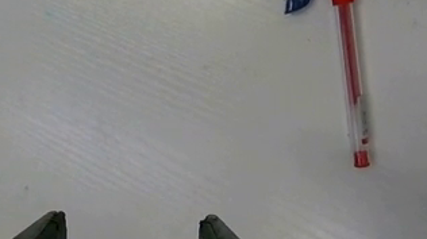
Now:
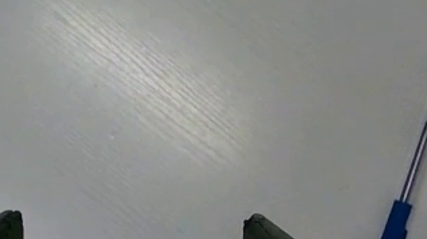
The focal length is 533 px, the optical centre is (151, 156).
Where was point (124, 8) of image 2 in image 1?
out of view
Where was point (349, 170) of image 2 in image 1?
out of view
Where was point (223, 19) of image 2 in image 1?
out of view
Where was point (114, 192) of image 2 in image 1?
out of view
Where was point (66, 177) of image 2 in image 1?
out of view
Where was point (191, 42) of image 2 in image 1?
out of view
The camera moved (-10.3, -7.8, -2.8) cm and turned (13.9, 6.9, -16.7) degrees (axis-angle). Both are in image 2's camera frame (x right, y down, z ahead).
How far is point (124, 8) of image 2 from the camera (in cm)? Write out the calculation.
In image 1: out of view, so can't triangulate
Depth ≈ 37.0 cm
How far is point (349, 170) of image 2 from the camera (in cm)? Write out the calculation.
In image 1: out of view, so can't triangulate
Depth ≈ 32.4 cm
